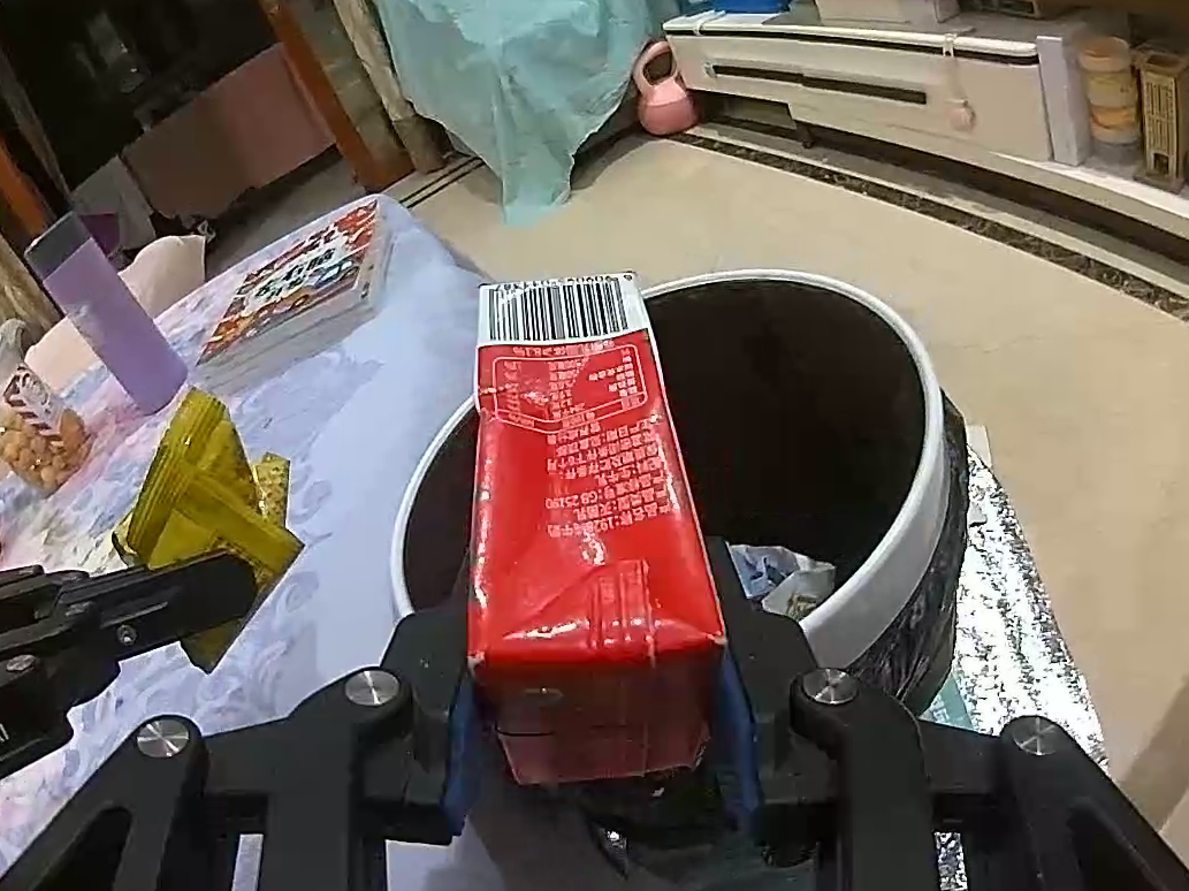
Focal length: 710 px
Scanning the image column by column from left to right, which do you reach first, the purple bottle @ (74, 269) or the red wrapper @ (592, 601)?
the purple bottle

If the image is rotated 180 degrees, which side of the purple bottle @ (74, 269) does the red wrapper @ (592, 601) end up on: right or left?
left

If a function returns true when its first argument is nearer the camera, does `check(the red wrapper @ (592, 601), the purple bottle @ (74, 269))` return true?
yes

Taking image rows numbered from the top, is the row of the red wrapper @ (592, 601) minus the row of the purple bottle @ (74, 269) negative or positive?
positive

